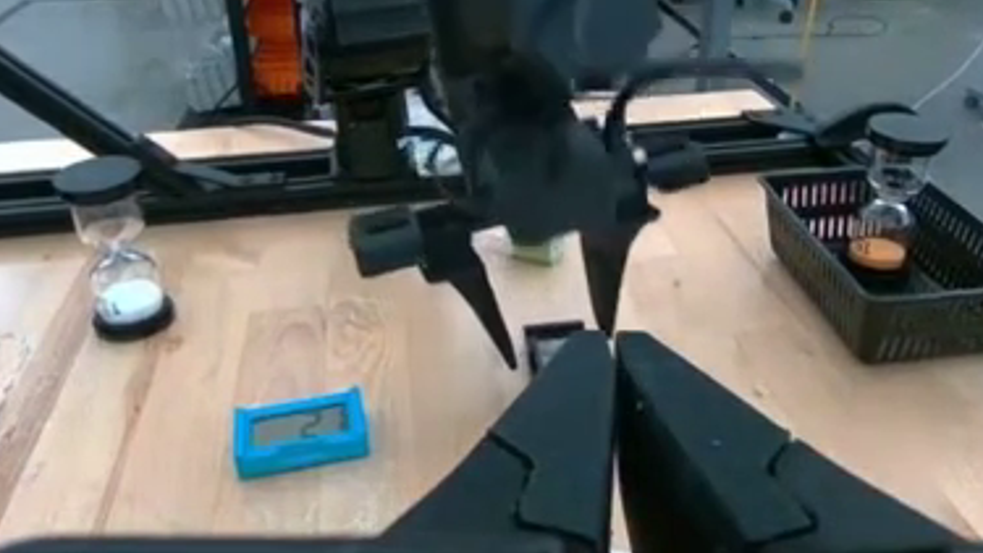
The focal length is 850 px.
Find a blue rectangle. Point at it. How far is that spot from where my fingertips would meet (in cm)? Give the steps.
Where the fingertips would meet: pixel (607, 362), depth ≈ 10.9 cm
Blue rectangle: pixel (321, 449), depth ≈ 40.6 cm
Ahead = object depth − fingertip depth = 40.6 − 10.9 = 29.7 cm
Right of the fingertips ≈ -10.8 cm
Down from the fingertips ≈ 9.2 cm
Straight-line distance = √(ahead² + right² + down²) = √(29.7² + (-10.8)² + 9.2²) = 32.9 cm
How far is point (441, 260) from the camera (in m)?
0.405
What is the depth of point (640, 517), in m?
0.088
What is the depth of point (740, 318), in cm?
51.3
